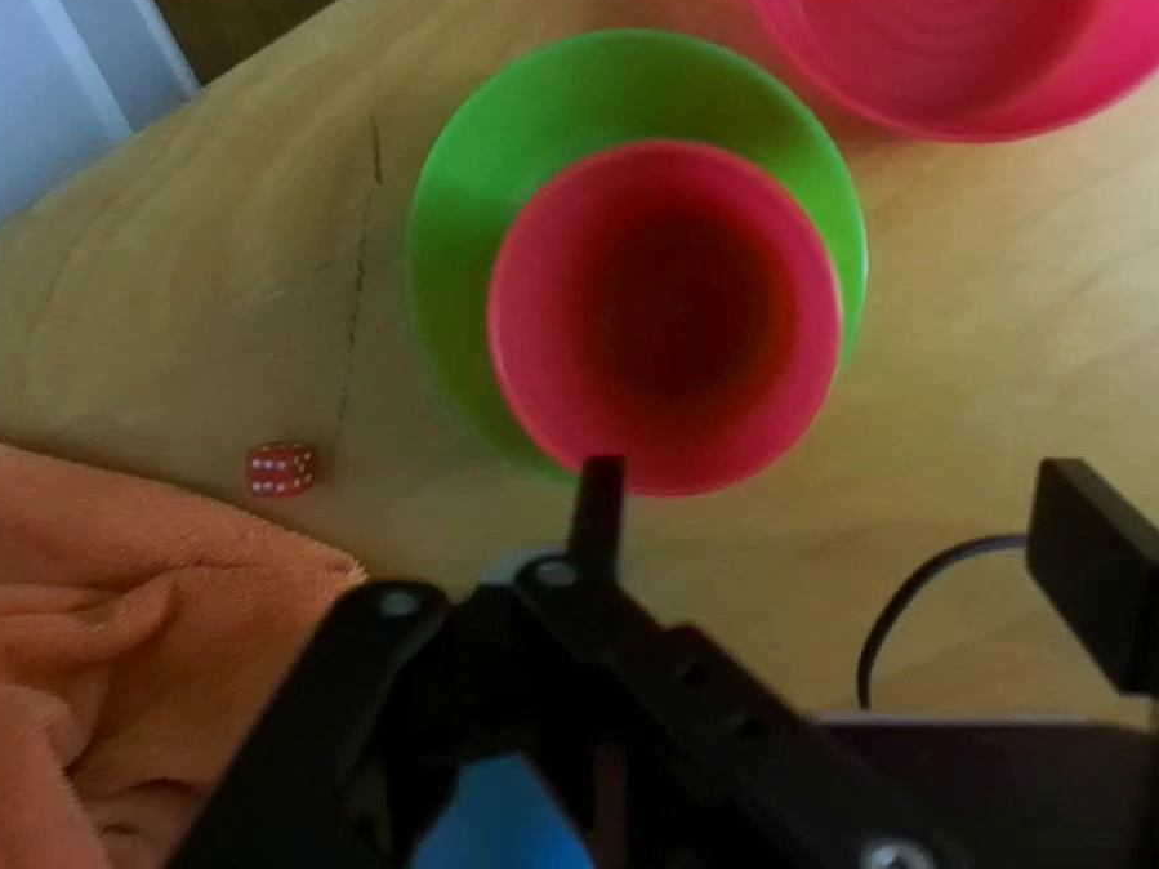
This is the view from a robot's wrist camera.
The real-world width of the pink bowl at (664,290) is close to 8 cm.
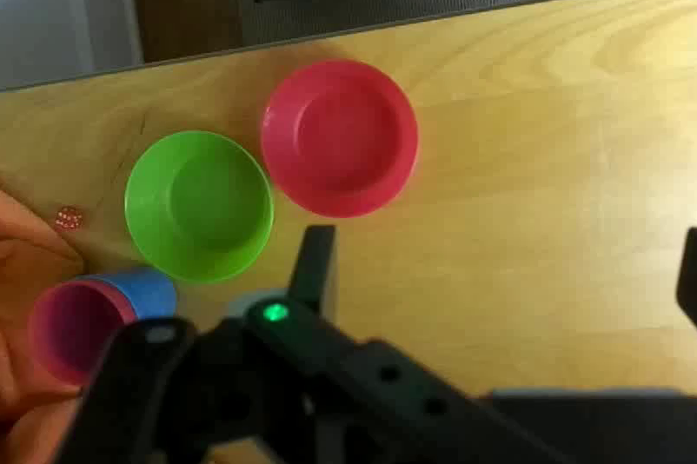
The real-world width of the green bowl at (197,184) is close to 11 cm.
